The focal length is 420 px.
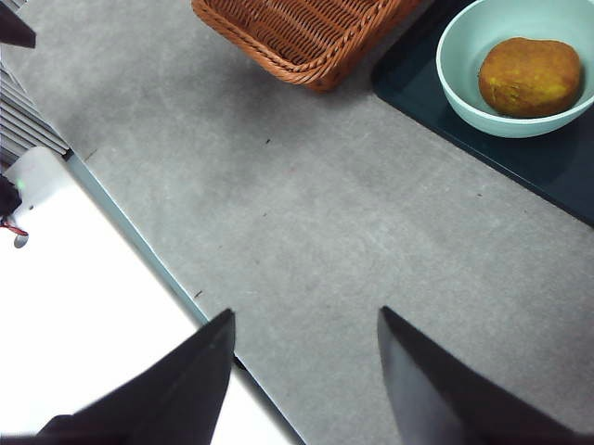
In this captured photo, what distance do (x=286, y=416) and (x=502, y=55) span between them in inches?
12.32

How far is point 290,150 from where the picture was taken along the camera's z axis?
391 millimetres

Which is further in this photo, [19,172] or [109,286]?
[19,172]

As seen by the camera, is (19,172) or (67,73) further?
(67,73)

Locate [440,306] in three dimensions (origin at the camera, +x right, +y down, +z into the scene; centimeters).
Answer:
(9.9, 6.2, 30.6)

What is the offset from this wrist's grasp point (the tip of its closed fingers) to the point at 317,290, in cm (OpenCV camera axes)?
(1.0, 2.6, 21.3)

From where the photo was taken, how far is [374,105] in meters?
0.383

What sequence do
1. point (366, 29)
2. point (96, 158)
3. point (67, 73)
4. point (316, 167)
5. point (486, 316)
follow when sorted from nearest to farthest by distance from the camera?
1. point (486, 316)
2. point (366, 29)
3. point (316, 167)
4. point (96, 158)
5. point (67, 73)

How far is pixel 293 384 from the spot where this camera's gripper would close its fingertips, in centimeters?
21.4

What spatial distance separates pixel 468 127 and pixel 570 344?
0.584 ft

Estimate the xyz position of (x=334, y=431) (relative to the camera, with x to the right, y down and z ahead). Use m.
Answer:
(0.021, 0.149, 0.297)

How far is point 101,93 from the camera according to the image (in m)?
0.491

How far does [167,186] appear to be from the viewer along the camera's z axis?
1.366ft

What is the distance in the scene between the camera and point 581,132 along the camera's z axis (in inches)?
12.62

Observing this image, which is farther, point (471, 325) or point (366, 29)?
point (366, 29)

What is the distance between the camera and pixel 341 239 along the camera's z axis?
0.345 meters

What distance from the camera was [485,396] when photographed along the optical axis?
0.076 meters

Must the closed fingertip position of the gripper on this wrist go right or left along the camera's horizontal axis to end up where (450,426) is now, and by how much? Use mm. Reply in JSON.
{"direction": "right", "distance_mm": 25}

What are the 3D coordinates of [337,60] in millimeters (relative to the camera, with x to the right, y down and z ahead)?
(27, -130, 338)

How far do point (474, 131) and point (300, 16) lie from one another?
220mm

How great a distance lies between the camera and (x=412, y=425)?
0.094 m

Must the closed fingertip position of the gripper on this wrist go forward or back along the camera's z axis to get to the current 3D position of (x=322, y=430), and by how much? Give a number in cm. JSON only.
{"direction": "forward", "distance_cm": 17.6}

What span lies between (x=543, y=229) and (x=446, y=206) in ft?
0.225

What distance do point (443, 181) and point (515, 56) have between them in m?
0.104

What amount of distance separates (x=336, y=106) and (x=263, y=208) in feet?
0.391

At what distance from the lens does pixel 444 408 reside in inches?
3.00

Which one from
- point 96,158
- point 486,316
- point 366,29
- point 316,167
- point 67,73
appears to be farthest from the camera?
point 67,73
